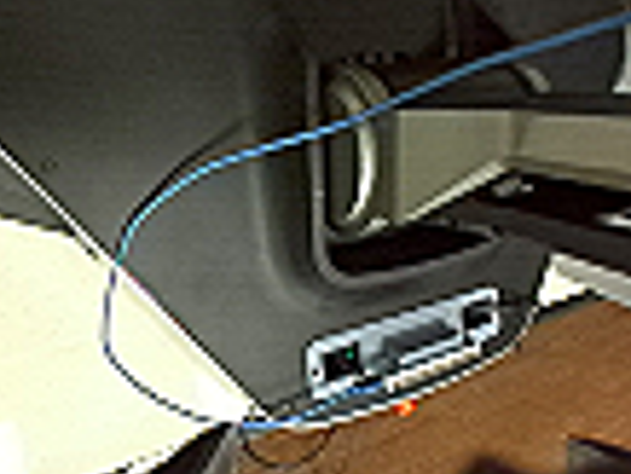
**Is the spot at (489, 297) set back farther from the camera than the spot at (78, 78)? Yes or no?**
Yes.

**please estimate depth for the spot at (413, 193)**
33 cm.

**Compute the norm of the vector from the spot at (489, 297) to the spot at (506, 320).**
4 cm.

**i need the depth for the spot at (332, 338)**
45 cm.

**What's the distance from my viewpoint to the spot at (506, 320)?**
56 cm.

